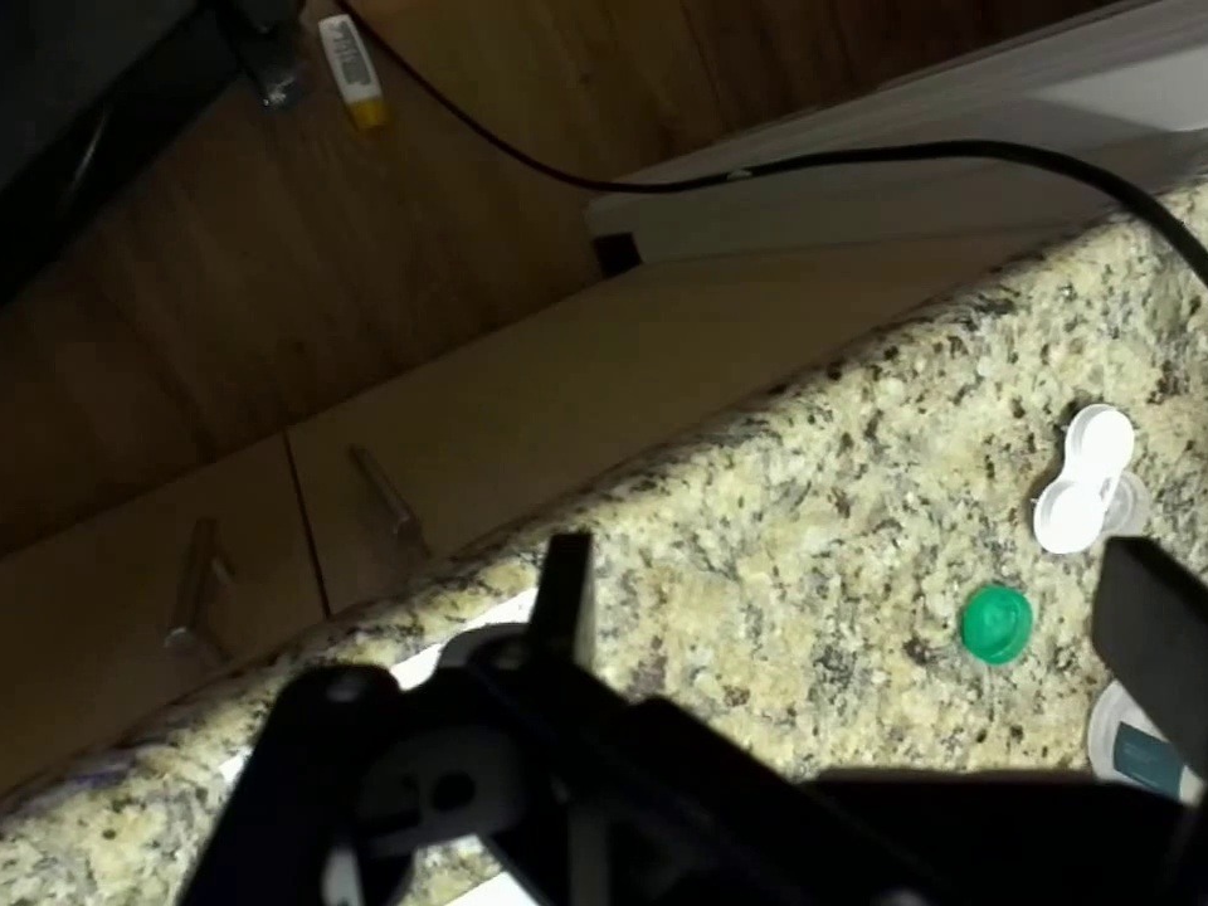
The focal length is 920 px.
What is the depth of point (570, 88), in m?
1.184
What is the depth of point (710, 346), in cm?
51.0
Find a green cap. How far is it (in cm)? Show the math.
Position in the image: (994, 623)
Edges: (985, 664), (1004, 586)
Span in pixels = sqrt((1004 - 985)**2 + (664 - 586)**2) = 80 px
True span ~ 3.4 cm
Distance = focal length * true span / span in pixels = 920 * 3.4 / 80 = 39.1 cm
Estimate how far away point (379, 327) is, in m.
1.140
